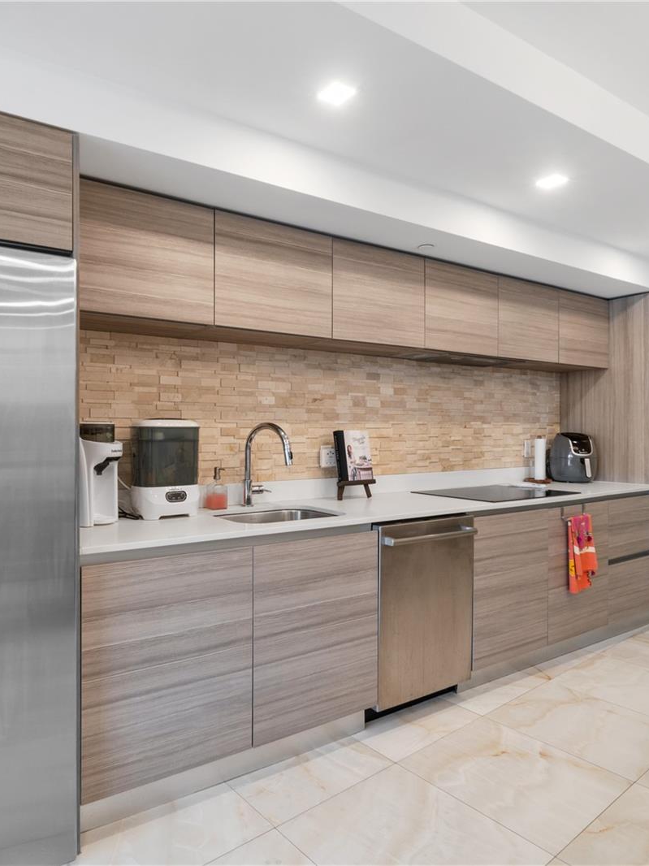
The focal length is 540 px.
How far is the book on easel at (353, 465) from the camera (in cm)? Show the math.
Opposite edges: (338, 429), (342, 498)
Real size ≈ 37.4 cm
Size in the image = √((342 - 338)² + (498 - 429)²) = 69 px
Depth = focal length × real size / size in the image = 540 × 37.4 / 69 = 292.7 cm
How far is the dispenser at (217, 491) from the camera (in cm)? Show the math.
Opposite edges: (216, 466), (216, 510)
Real size ≈ 20.6 cm
Size in the image = 510 - 466 = 44 px
Depth = focal length × real size / size in the image = 540 × 20.6 / 44 = 252.8 cm
